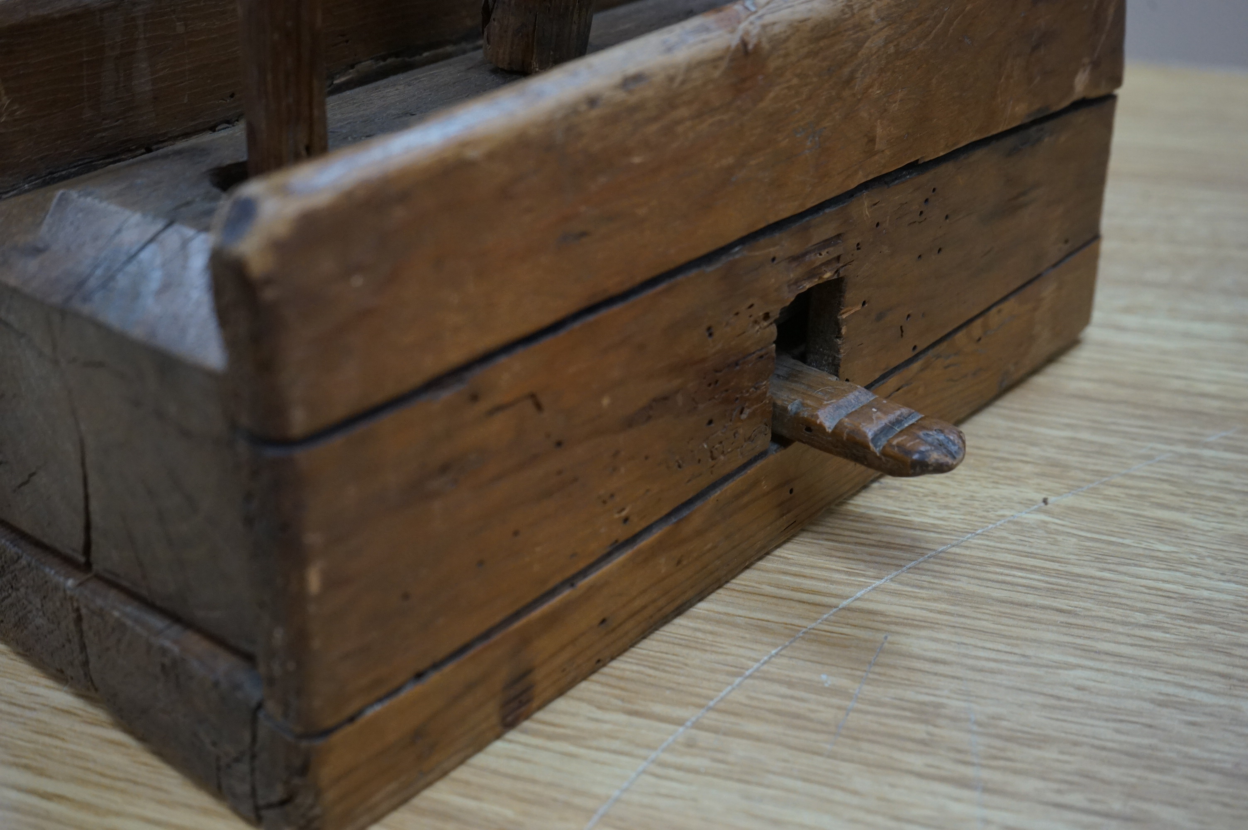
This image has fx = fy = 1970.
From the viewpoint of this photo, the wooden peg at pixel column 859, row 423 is forty-four centimetres away.
